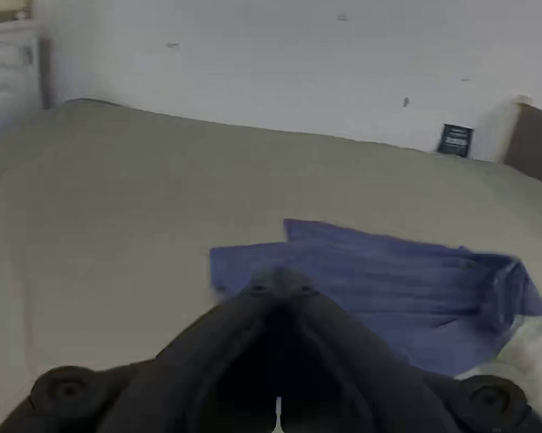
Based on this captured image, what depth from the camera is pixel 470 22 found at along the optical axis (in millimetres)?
914

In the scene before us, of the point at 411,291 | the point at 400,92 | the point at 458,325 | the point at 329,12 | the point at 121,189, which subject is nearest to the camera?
the point at 458,325

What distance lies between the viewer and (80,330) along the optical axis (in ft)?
1.16

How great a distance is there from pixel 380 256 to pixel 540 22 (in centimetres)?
148.2

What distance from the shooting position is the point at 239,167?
809mm

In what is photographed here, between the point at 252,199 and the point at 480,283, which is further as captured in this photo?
the point at 252,199

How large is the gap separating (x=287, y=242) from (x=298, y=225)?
0.07m

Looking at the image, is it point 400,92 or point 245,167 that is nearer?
point 245,167

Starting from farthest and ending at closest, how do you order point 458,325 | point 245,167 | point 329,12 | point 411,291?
point 329,12 → point 245,167 → point 411,291 → point 458,325

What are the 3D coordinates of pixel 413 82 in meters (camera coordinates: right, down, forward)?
(0.597, -0.532, 1.084)

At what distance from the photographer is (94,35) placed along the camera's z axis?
38.67 inches

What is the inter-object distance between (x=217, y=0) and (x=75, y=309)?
3.532ft

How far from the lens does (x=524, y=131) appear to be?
1023 mm

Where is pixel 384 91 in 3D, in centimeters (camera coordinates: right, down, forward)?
(46.7, -49.3, 110.9)

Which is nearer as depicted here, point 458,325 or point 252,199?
point 458,325

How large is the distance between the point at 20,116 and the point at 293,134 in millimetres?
1114

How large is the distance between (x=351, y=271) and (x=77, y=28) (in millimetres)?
1373

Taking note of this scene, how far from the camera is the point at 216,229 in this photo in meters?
0.58

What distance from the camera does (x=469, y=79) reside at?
3.483ft

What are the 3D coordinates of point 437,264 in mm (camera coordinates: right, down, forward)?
(310, 105, 527)

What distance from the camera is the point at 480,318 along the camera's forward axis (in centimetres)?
42.3

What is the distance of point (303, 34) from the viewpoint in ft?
3.25

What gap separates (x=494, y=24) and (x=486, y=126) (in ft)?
1.61
